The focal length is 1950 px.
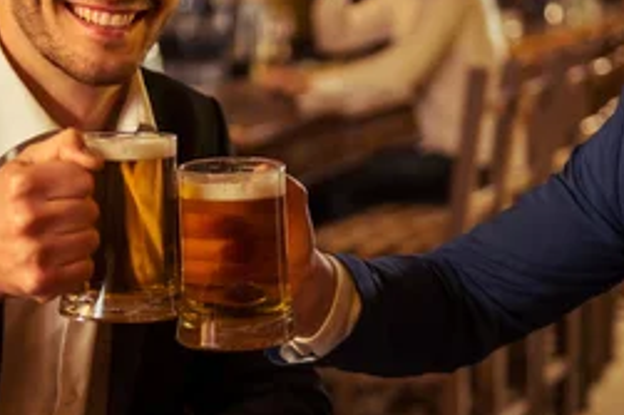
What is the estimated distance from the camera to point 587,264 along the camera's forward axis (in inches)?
92.5

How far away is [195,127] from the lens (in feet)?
7.91

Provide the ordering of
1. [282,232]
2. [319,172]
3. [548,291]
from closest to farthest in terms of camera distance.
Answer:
[282,232]
[548,291]
[319,172]

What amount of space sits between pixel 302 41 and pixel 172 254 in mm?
11227

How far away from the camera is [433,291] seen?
7.51 feet

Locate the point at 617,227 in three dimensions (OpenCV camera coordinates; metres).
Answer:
(0.36, 0.02, 2.32)

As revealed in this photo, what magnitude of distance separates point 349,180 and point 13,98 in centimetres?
397

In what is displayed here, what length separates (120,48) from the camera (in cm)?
214

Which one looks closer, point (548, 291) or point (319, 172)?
point (548, 291)

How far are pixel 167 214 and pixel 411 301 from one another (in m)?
0.52

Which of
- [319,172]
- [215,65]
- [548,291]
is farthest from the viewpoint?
[215,65]

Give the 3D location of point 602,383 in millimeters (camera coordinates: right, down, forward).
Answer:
(1067, 648, 7149)

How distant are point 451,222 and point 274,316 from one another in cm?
296

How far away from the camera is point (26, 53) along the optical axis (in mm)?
2248

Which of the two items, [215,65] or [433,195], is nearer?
[433,195]

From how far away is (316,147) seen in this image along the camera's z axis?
589 cm

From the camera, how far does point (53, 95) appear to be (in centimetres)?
226

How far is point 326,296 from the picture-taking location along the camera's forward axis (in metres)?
2.15

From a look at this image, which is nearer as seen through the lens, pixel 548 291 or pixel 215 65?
pixel 548 291

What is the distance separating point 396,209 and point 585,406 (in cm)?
135

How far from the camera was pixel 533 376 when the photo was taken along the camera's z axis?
5.37m

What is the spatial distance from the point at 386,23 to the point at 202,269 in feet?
17.7

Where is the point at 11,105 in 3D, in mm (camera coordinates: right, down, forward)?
(-340, -115, 2212)
